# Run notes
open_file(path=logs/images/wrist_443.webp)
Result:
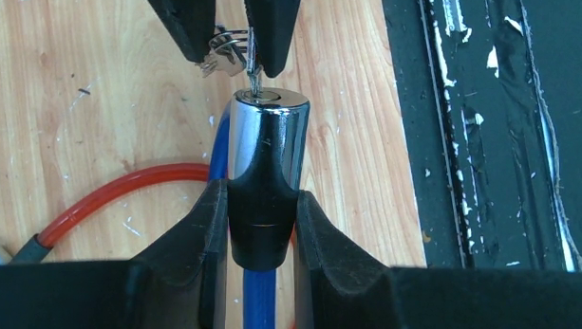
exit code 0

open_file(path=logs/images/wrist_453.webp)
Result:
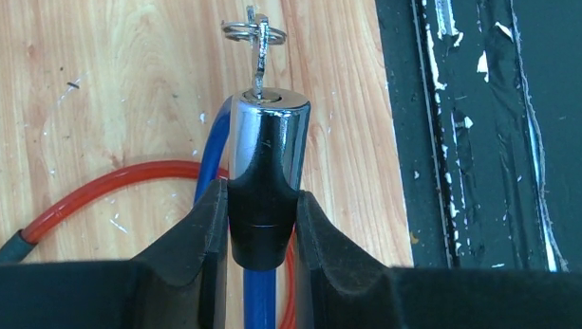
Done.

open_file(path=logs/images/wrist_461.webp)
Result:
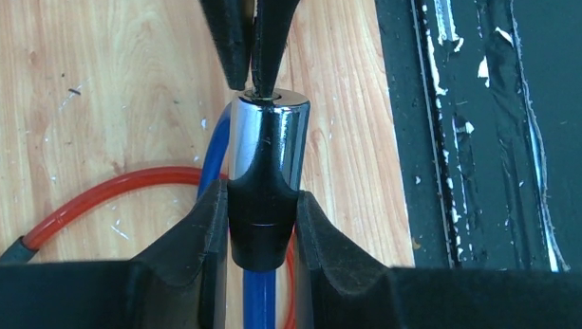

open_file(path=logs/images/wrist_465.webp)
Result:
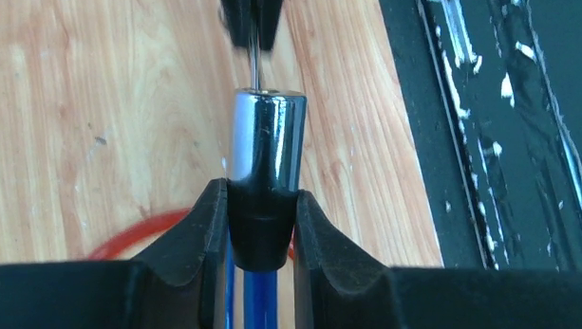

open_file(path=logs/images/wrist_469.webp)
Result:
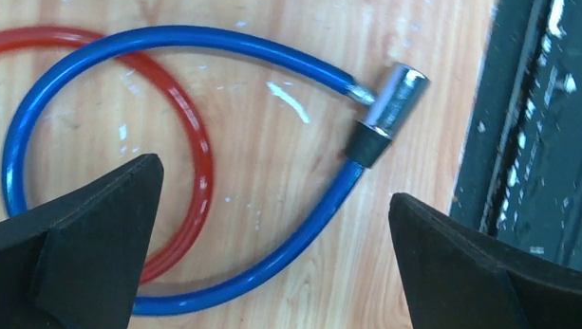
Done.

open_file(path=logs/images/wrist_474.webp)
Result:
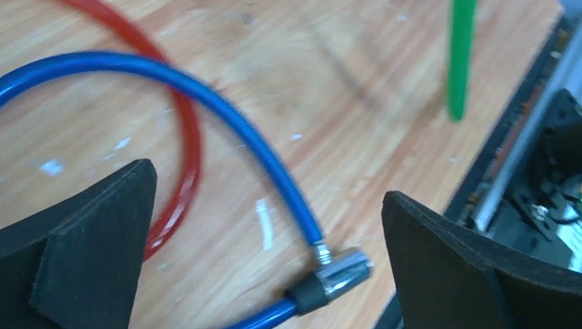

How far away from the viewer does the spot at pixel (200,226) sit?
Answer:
10.2 inches from the camera.
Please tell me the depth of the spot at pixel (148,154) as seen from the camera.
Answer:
Approximately 10.0 inches.
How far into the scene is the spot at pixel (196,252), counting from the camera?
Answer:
10.0 inches, roughly.
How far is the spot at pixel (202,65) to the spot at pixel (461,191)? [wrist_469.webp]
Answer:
Looks like 7.2 inches.
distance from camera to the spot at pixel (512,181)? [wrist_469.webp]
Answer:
The camera is 10.3 inches from the spot at pixel (512,181).
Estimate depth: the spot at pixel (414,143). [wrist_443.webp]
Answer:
The spot at pixel (414,143) sits about 11.9 inches away.
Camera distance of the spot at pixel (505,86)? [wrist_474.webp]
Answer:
18.1 inches from the camera.
